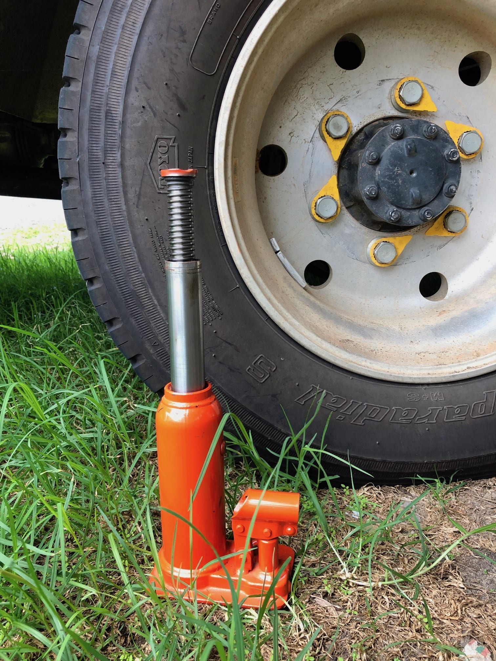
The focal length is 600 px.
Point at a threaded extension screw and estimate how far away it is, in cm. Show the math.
Position in the image: (180, 213)
Opposite edges: (178, 170), (182, 261)
Apparent span = sqrt((182 - 178)**2 + (261 - 170)**2) = 91 px
Real span ~ 7.9 cm
Depth = focal length * real span / apparent span = 600 * 7.9 / 91 = 52.1 cm
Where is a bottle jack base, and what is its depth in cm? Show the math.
Position in the image: (220, 584)
Opposite edges: (150, 582), (290, 581)
Apparent span = sqrt((290 - 150)**2 + (582 - 581)**2) = 140 px
Real span ~ 13.5 cm
Depth = focal length * real span / apparent span = 600 * 13.5 / 140 = 57.9 cm
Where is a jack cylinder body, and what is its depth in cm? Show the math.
Position in the image: (182, 479)
Opposite edges: (188, 394), (188, 580)
Apparent span = 580 - 394 = 186 px
Real span ~ 17.5 cm
Depth = focal length * real span / apparent span = 600 * 17.5 / 186 = 56.5 cm
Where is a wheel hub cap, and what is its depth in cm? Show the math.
Position in the image: (397, 174)
Opposite edges: (342, 197), (456, 149)
Apparent span = sqrt((456 - 342)**2 + (197 - 149)**2) = 124 px
Real span ~ 15.9 cm
Depth = focal length * real span / apparent span = 600 * 15.9 / 124 = 76.9 cm
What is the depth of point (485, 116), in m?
0.834
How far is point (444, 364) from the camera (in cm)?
76.5
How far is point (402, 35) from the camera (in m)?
0.792
